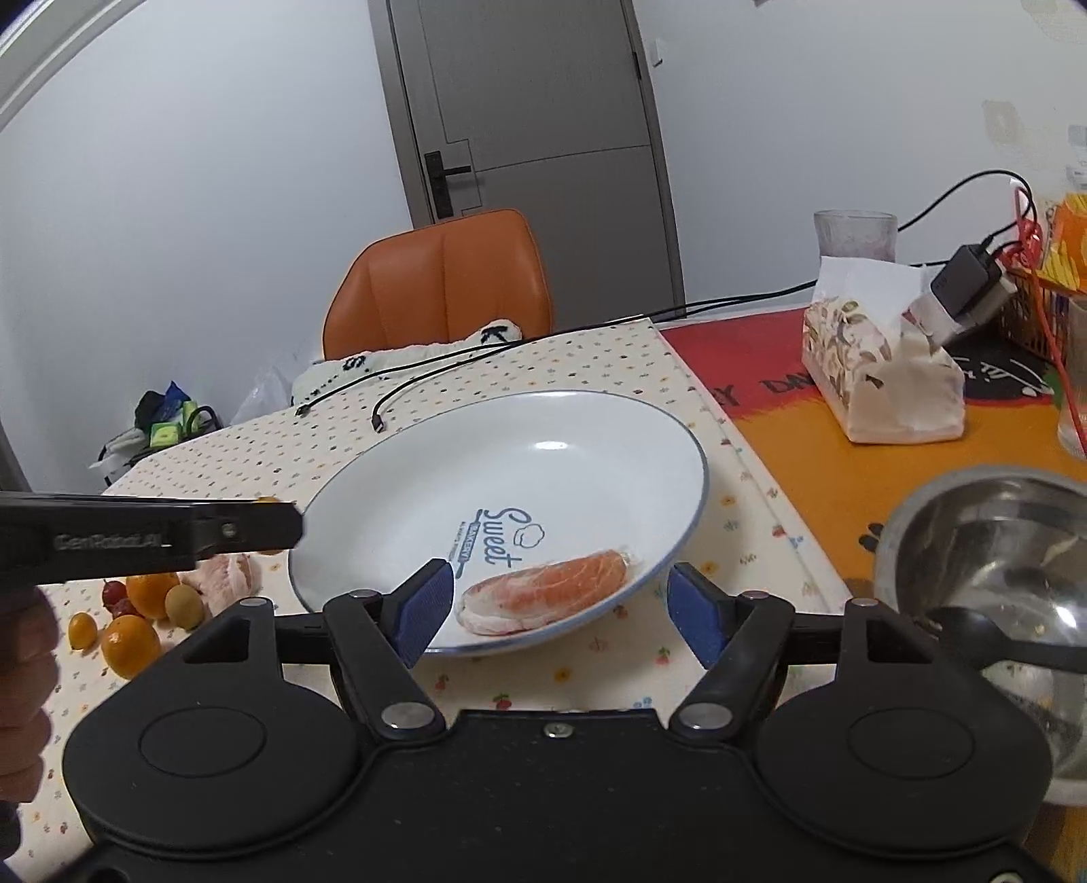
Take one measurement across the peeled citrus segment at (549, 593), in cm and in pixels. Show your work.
True size ≈ 7.2 cm
Edges: (457, 618), (629, 573)
Size in the image = sqrt((629 - 457)^2 + (618 - 573)^2) = 178 px
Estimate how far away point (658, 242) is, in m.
1.679
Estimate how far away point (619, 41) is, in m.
1.320
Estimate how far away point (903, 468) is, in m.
0.247
